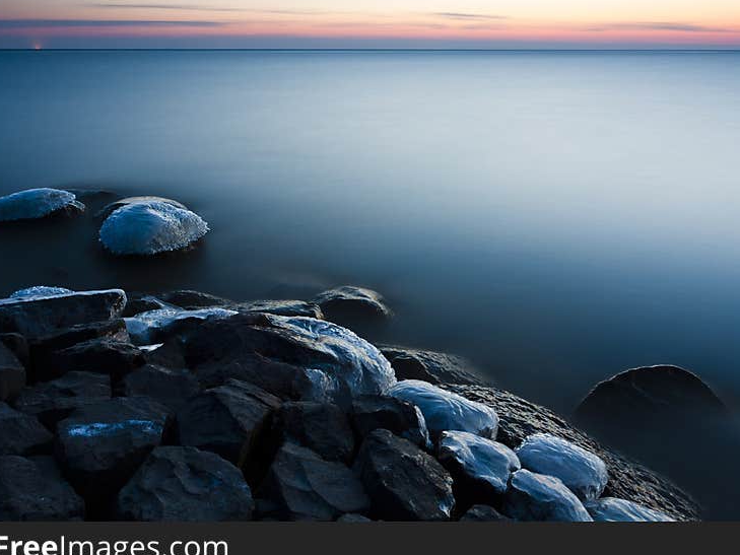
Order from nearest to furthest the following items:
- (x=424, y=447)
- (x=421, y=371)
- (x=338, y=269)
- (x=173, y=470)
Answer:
(x=173, y=470)
(x=424, y=447)
(x=421, y=371)
(x=338, y=269)

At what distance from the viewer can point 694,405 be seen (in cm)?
768

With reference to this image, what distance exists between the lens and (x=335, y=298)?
979cm

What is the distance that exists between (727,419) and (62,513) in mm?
7256

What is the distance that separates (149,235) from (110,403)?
7.53m

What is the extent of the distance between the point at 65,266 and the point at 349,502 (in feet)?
29.5

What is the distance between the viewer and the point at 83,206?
47.3 feet

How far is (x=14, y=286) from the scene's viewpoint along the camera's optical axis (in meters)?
10.5

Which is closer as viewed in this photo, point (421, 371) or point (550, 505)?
point (550, 505)

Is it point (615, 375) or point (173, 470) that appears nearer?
point (173, 470)

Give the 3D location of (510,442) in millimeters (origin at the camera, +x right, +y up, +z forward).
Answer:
(1328, -1570, 6077)

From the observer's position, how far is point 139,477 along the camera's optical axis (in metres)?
3.85

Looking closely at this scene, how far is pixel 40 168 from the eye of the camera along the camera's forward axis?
19756mm

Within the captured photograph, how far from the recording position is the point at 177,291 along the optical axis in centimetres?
990

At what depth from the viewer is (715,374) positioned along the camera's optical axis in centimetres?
899

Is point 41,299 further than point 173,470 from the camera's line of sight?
Yes

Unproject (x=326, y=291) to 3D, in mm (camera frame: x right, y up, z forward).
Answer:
(-747, -241, 10737)

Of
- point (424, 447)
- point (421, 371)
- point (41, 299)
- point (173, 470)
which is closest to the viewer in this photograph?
point (173, 470)

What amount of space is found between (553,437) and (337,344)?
2.15m

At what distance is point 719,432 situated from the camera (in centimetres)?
737

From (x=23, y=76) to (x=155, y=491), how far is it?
69319 mm

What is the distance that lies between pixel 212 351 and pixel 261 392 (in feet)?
3.36

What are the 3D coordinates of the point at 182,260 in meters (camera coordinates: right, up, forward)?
(-3.48, 0.32, 11.57)
